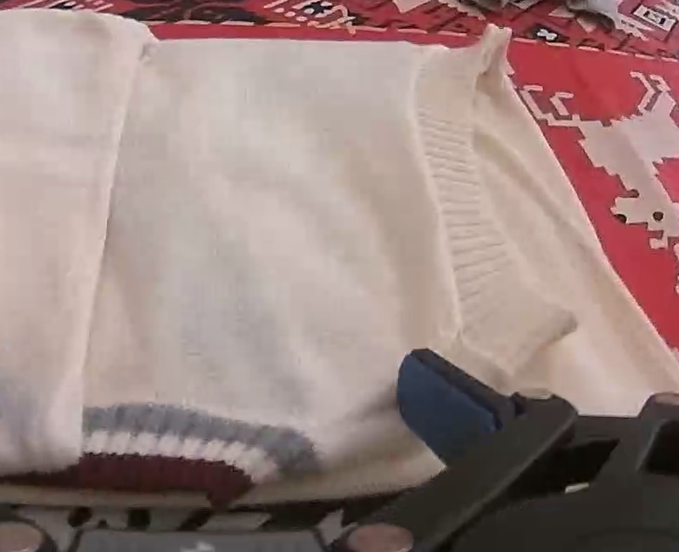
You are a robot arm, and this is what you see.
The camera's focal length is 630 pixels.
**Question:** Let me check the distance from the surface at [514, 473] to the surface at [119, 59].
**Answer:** 21.0 cm

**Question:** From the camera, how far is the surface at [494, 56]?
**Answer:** 26.9 cm

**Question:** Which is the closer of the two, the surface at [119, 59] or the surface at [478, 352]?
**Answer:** the surface at [478, 352]

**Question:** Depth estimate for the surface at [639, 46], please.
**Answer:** 36.5 cm

